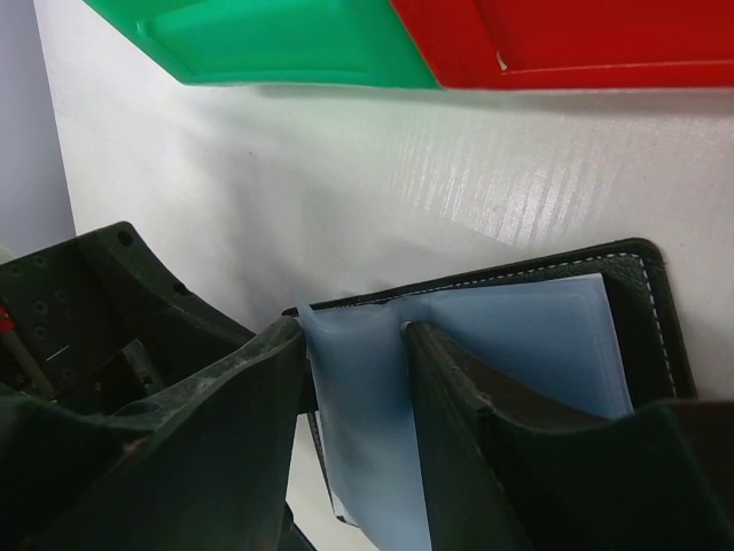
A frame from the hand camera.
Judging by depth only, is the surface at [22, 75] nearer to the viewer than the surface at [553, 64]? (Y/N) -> N.
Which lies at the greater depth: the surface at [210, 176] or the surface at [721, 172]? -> The surface at [210, 176].
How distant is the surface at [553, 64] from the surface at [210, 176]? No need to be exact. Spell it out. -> Twenty centimetres.
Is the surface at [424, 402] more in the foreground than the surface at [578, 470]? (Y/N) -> N.
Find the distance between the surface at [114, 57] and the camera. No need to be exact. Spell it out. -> Twenty-nine centimetres.
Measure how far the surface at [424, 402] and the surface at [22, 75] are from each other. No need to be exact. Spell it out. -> Fifty-six centimetres.
